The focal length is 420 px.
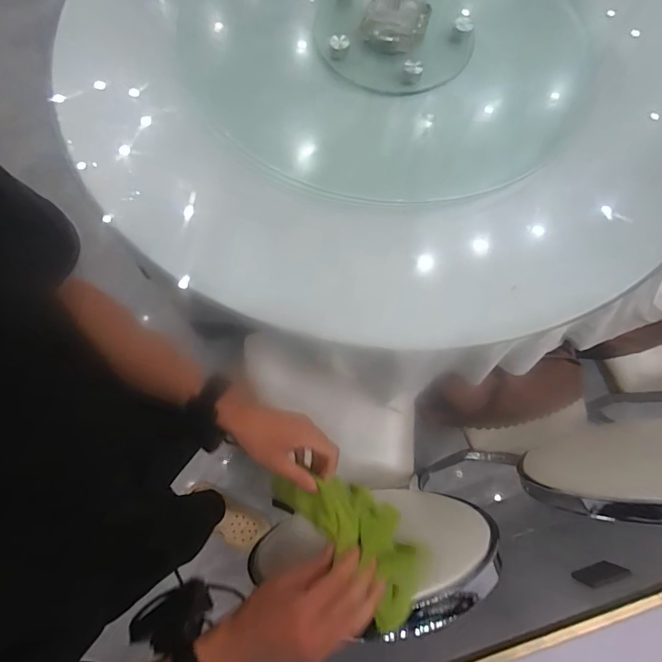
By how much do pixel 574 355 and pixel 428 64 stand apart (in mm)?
767

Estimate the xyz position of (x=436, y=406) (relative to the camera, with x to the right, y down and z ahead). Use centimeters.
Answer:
(26.5, 19.1, 104.8)

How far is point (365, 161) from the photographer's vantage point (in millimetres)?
1226

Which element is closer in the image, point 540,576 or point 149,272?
point 149,272

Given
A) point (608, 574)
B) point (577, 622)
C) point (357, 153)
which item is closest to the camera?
point (577, 622)

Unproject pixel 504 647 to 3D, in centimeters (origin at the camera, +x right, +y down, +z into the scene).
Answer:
(31.0, 56.5, 74.2)

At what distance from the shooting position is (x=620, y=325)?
102.3 cm

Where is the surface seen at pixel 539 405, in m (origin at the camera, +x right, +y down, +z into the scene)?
(0.502, 0.178, 0.999)

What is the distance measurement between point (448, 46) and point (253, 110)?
1.841ft

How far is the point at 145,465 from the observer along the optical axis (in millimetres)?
603

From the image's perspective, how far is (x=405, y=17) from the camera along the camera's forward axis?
88.9cm

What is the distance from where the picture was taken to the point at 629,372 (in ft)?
3.563

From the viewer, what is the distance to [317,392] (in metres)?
0.988

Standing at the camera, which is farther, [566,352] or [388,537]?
[566,352]

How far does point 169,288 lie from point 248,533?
2.737 ft

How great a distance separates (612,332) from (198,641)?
107.3cm

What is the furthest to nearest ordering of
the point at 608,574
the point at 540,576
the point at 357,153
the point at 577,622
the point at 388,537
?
the point at 357,153 → the point at 540,576 → the point at 608,574 → the point at 577,622 → the point at 388,537

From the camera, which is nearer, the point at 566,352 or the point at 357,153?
the point at 566,352

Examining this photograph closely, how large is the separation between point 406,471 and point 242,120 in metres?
1.070

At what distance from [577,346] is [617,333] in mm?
121

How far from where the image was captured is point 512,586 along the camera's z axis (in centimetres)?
99.6

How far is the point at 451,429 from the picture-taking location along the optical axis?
107.2cm

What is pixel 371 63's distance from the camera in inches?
35.88
